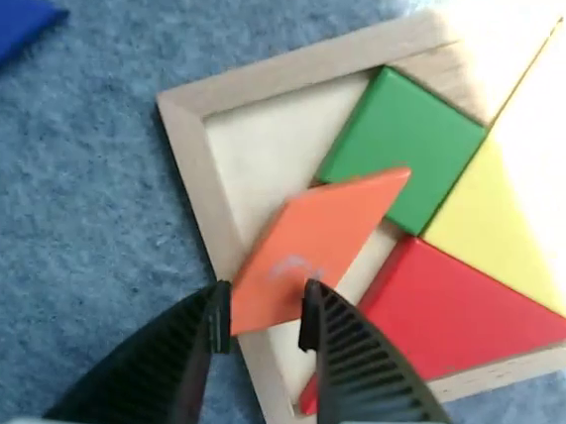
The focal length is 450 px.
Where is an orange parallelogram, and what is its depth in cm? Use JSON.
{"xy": [317, 237], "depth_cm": 13.0}
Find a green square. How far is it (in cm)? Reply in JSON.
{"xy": [402, 153], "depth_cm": 12.7}
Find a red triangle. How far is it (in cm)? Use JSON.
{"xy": [446, 315], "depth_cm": 14.0}
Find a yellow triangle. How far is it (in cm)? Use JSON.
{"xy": [493, 221], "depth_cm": 13.3}
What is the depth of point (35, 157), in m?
0.132
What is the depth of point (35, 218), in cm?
13.6
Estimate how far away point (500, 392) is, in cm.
15.8
